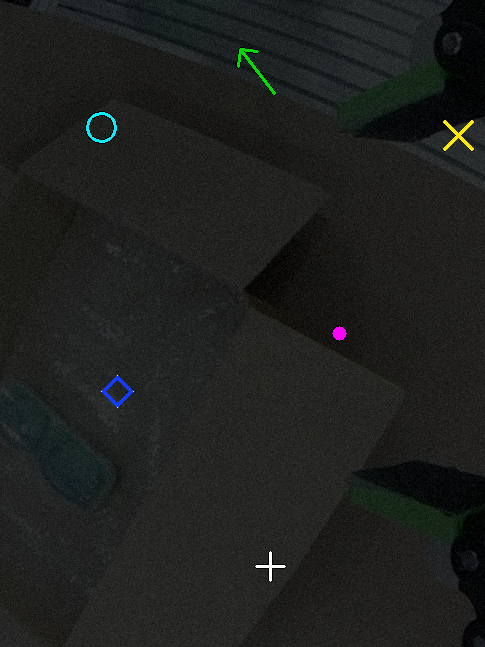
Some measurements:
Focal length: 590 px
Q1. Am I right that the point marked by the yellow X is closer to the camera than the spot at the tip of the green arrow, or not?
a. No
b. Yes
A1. b

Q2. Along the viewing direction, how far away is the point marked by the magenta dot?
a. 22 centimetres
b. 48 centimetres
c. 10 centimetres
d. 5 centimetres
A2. b

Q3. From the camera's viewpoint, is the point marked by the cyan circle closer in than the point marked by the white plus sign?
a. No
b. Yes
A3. a

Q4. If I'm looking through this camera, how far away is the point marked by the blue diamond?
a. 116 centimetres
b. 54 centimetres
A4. b

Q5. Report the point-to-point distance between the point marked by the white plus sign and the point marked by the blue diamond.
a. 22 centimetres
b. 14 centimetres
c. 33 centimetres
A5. a

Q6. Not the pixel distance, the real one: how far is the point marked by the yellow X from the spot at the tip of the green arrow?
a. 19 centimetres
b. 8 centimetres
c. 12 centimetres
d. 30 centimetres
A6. d

